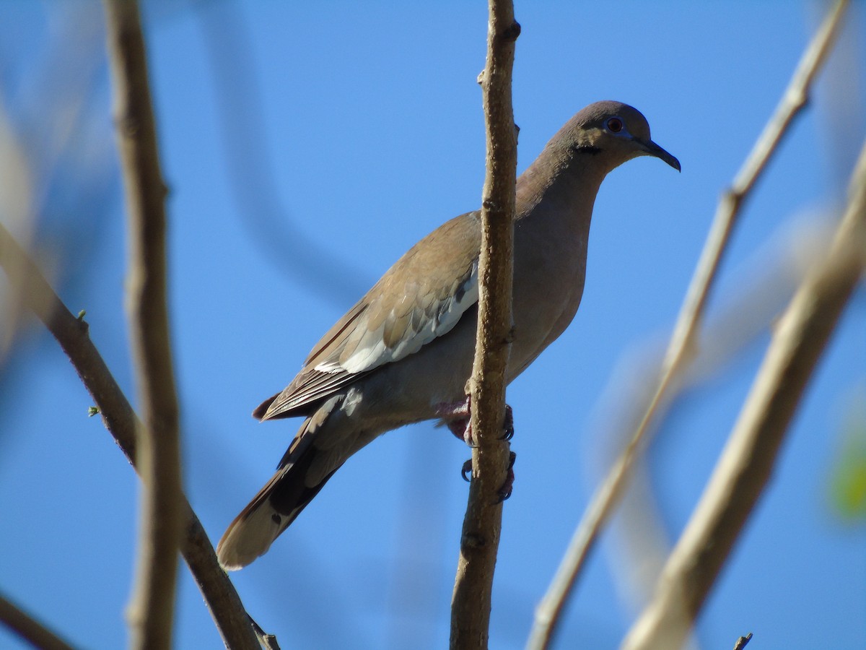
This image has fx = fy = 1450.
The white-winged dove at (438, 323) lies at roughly 634 mm from the camera.
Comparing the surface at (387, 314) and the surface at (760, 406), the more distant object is the surface at (387, 314).
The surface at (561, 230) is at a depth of 641 mm.
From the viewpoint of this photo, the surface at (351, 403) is 644 mm away.
